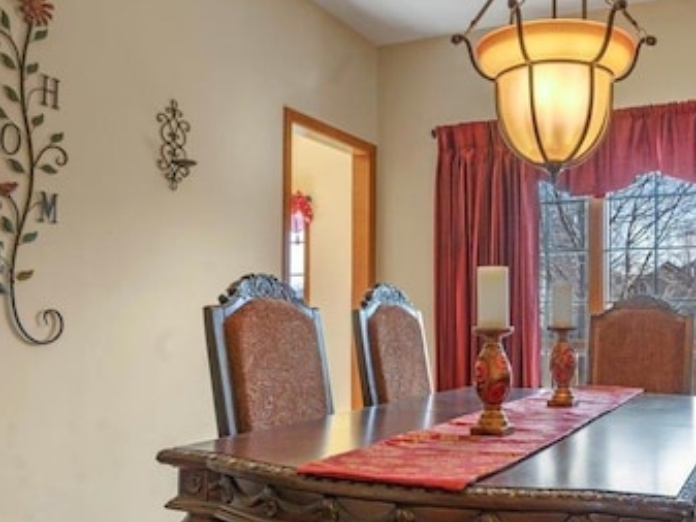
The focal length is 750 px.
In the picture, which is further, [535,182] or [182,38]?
[535,182]

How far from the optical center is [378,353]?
269cm

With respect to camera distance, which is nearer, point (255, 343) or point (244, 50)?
point (255, 343)

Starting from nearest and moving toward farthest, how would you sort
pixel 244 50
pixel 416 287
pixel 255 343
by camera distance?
pixel 255 343 < pixel 244 50 < pixel 416 287

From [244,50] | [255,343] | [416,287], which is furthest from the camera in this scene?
[416,287]

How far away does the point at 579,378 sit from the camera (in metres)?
3.95

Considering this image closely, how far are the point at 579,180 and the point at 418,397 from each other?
5.92 feet

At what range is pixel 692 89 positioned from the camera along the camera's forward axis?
372 centimetres

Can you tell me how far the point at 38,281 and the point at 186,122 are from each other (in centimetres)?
97

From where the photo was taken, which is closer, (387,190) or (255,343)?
(255,343)

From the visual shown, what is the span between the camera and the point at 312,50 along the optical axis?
4.15m

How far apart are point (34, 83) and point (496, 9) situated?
244cm

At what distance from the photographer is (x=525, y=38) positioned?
202 cm

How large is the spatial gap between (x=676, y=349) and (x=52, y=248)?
94.5 inches

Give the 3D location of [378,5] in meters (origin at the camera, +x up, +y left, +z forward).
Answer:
(1.37, -0.19, 4.15)

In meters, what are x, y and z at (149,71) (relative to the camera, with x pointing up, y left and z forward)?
(0.74, 0.76, 3.19)

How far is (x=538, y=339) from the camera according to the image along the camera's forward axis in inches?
157

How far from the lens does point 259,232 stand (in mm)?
3711

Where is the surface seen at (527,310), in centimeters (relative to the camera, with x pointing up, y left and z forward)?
(-27, -99, 400)

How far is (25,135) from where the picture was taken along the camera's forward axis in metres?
2.72

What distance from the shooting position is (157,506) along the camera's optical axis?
3.08m

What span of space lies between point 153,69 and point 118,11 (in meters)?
0.24

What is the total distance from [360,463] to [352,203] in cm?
353
